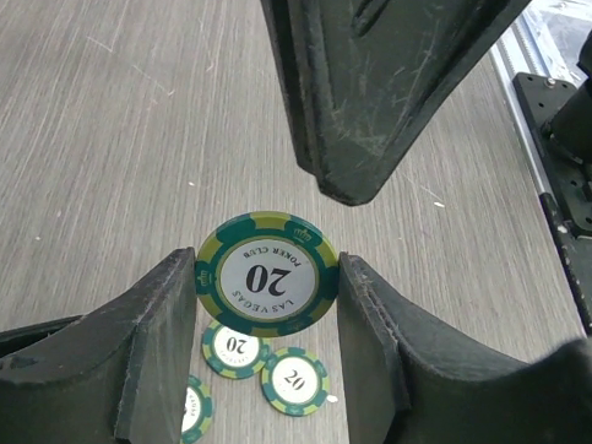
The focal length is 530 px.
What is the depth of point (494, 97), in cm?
52.9
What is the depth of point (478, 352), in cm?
7.8
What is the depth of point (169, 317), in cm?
10.8
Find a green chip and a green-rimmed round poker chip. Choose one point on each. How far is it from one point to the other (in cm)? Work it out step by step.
Green chip: pixel (235, 351), depth ≈ 31.0 cm
Green-rimmed round poker chip: pixel (199, 406), depth ≈ 28.6 cm
Offset across the image ≈ 3.0 cm
Depth offset = 31.0 - 28.6 = 2.4 cm
Straight-line distance = sqrt(offset across the image^2 + depth offset^2) = sqrt(3.0^2 + 2.4^2) = 3.8 cm
